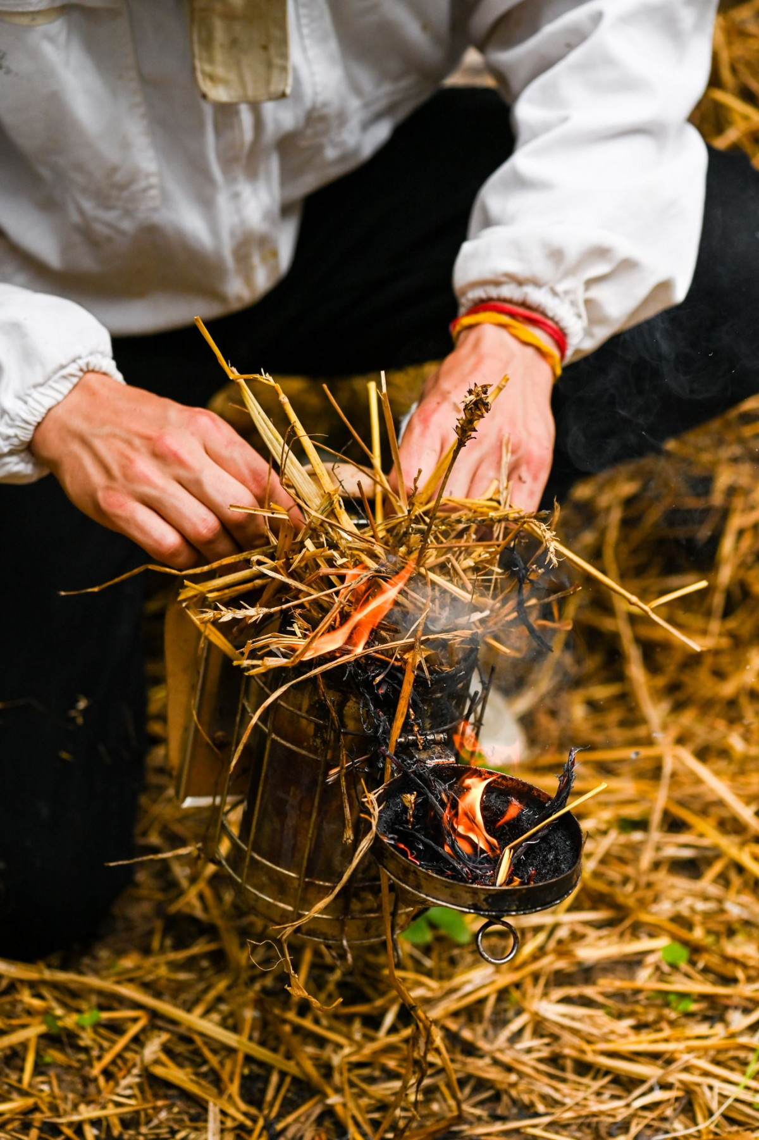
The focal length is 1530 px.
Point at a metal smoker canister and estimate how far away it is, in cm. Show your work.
Pixel: (312, 805)
Opposite edges: (281, 923), (349, 679)
Apparent size = √((349 - 281)² + (923 - 679)²) = 253 px
True size ≈ 13.9 cm
Distance = focal length · true size / apparent size = 1530 · 13.9 / 253 = 84.1 cm
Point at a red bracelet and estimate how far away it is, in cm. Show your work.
Pixel: (524, 316)
Opposite edges: (474, 305), (565, 336)
Apparent size = √((565 - 474)² + (336 - 305)²) = 96 px
True size ≈ 6.1 cm
Distance = focal length · true size / apparent size = 1530 · 6.1 / 96 = 97.2 cm
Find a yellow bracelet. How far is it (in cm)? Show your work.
Pixel: (514, 332)
Opposite edges: (464, 315), (561, 359)
Apparent size = √((561 - 464)² + (359 - 315)²) = 107 px
True size ≈ 6.7 cm
Distance = focal length · true size / apparent size = 1530 · 6.7 / 107 = 95.8 cm
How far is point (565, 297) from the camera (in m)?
0.966
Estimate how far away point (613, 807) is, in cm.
122.0
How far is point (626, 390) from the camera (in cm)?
108.4
